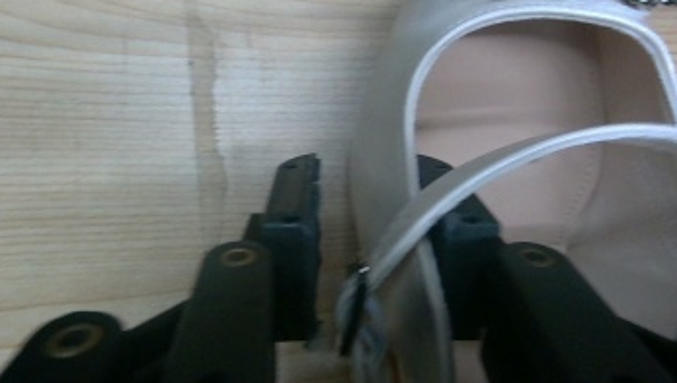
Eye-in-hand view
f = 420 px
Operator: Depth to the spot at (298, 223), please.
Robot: 0.079 metres
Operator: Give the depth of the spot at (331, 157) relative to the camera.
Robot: 0.133 metres
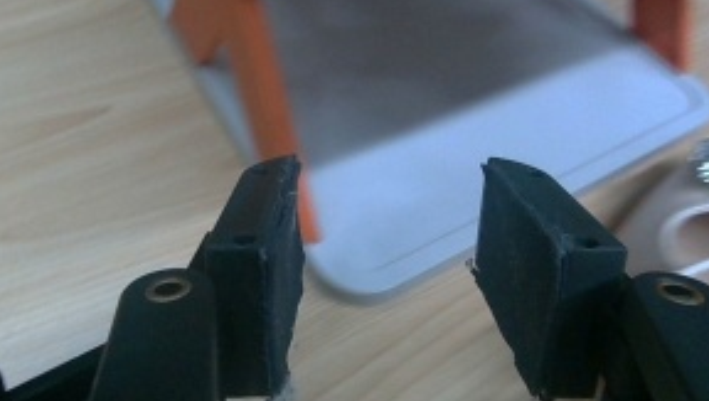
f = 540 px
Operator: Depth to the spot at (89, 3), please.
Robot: 0.282 metres
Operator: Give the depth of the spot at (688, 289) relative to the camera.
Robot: 0.072 metres
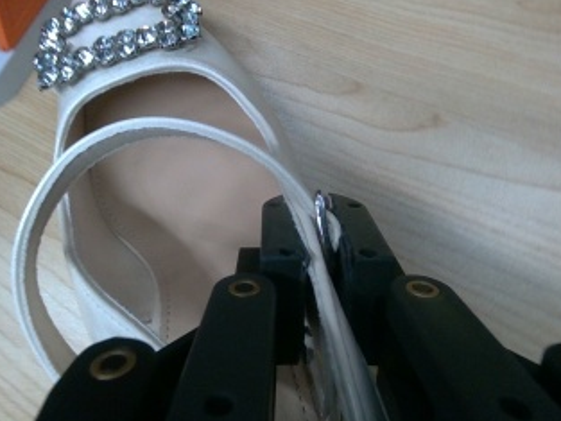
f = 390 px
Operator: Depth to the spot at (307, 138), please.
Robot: 0.157 metres
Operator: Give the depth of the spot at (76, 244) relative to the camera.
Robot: 0.138 metres
